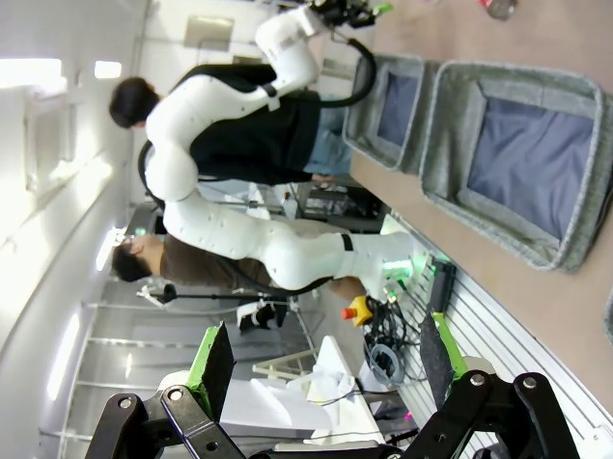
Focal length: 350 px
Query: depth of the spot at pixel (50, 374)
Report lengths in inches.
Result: 89.9 inches.
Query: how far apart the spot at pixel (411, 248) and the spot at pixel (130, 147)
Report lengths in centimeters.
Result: Roughly 515.1 centimeters in a straight line.
